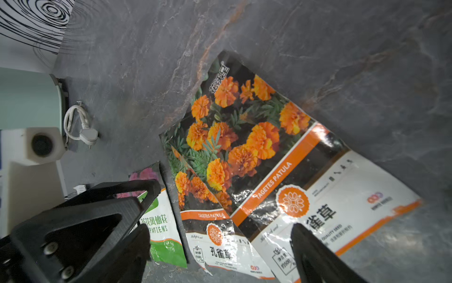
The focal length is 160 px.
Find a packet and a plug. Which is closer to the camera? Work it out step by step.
Packet: pixel (288, 175), depth ≈ 12.9 cm
Plug: pixel (88, 134), depth ≈ 34.2 cm
Comparison: 12.9 < 34.2
Closer: packet
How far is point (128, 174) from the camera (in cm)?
29.8
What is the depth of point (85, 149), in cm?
42.6
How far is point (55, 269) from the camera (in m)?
0.116
